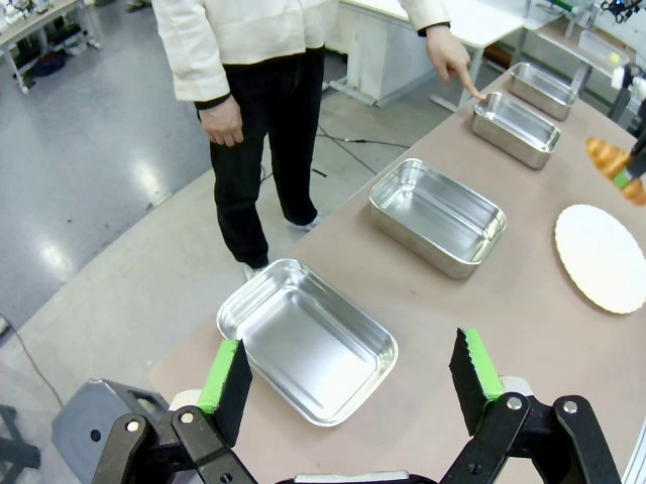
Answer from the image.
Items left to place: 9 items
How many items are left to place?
There are 9 items left to place.

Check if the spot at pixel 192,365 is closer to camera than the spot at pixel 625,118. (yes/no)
yes

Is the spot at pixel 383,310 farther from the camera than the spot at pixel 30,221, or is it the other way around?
In terms of distance to the camera, between the spot at pixel 383,310 and the spot at pixel 30,221 the larger belongs to the spot at pixel 30,221.

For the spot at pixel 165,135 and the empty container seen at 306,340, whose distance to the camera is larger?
As for the spot at pixel 165,135 and the empty container seen at 306,340, the farther away is the spot at pixel 165,135.

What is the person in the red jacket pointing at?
The jacket is white, not red; a metal container

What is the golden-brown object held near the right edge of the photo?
A croissant-like piece of bread

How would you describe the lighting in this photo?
The scene is brightly lit, with light reflecting off the floor and metal surfaces.

